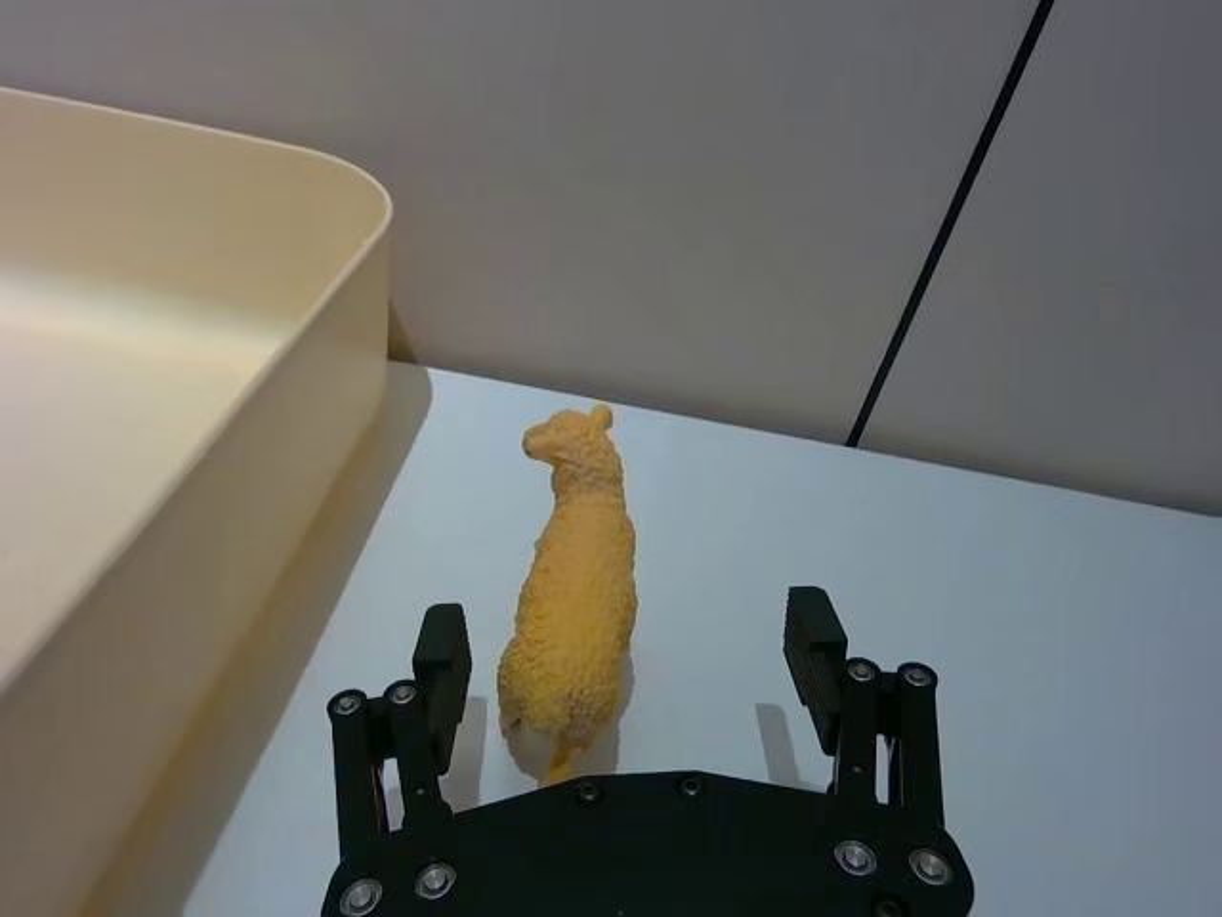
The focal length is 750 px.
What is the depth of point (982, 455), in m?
0.340
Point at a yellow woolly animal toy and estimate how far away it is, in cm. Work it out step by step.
Position in the image: (573, 575)
Endpoints: (523, 589), (638, 602)
Size in pixels = √((638 - 523)² + (602 - 589)²) = 116 px
Actual size ≈ 2.8 cm
Distance = focal length · actual size / size in pixels = 750 · 2.8 / 116 = 18.1 cm
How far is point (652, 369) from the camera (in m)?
0.331
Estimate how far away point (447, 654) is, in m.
0.158
